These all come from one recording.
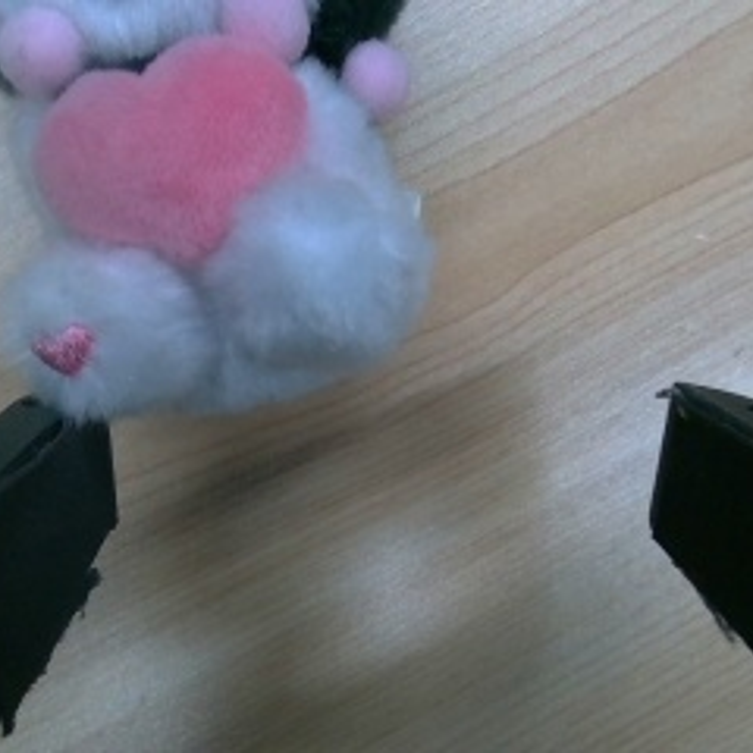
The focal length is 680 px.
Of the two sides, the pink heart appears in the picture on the left.
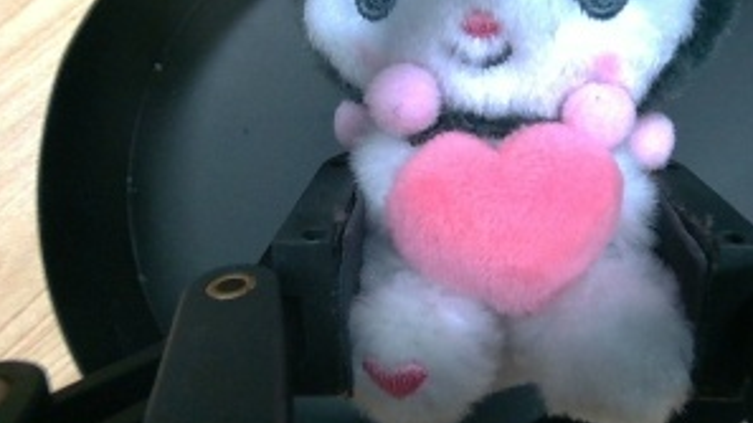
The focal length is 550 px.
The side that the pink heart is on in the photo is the right.
